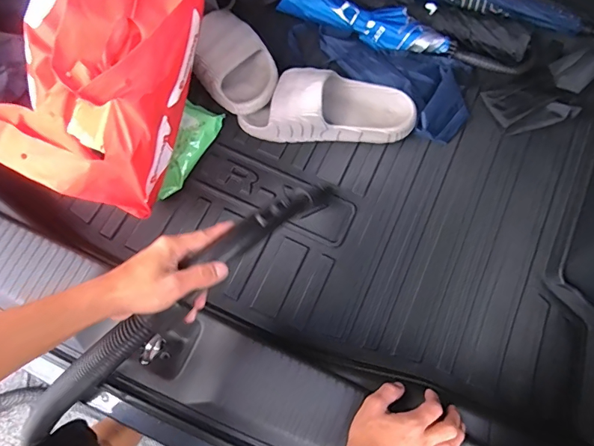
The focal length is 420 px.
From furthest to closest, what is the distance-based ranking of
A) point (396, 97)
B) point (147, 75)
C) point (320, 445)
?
point (396, 97), point (320, 445), point (147, 75)

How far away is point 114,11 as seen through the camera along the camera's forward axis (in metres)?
0.466

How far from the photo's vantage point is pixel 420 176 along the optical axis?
0.720 meters

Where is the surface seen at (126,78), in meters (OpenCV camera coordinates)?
(-0.181, -0.153, 0.449)

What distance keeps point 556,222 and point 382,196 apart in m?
0.287

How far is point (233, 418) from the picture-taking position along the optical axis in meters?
0.528

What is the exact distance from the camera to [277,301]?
65.6 centimetres

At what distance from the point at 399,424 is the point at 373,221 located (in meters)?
0.311

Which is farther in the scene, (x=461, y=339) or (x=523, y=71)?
(x=523, y=71)

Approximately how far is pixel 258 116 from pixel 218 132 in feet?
0.237

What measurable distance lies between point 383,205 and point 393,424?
0.339 meters

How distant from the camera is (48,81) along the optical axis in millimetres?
486

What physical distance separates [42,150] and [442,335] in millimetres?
612

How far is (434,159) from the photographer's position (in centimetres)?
72.8

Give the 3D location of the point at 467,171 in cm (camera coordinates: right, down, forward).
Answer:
(29.2, -8.8, 72.7)

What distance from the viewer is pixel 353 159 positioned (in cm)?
73.0

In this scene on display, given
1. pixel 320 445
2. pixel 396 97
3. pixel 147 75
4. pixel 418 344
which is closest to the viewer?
pixel 147 75

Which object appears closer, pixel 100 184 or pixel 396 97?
pixel 100 184

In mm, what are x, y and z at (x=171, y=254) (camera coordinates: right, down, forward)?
(-126, 31, 429)

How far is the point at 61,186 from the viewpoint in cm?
55.5

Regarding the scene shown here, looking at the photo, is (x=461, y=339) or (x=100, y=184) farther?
(x=461, y=339)

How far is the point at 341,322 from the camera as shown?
64.6 centimetres

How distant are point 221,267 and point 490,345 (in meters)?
0.442
